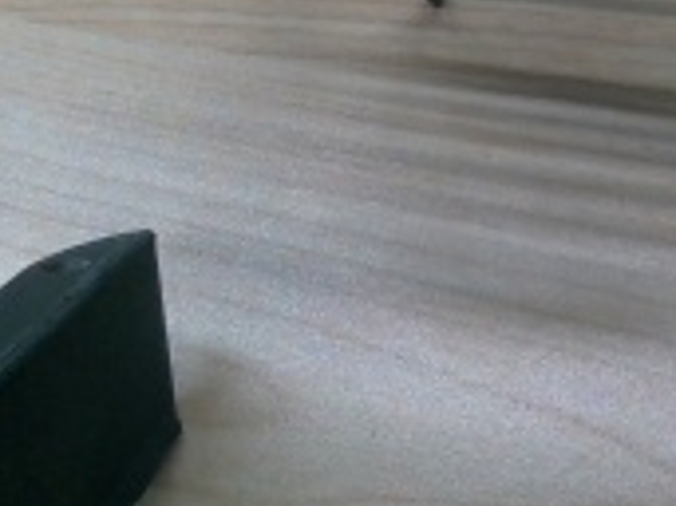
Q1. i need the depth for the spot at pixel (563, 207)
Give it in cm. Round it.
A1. Looks like 11 cm.

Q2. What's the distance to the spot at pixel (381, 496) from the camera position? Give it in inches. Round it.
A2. Roughly 4 in.

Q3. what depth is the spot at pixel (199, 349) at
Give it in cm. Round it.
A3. Somewhere near 11 cm.

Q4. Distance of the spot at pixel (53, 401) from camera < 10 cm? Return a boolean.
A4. True

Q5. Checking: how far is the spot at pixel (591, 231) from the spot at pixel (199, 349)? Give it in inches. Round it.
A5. About 2 in, straight-line.

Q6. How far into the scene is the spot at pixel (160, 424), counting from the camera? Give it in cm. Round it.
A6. Around 10 cm.

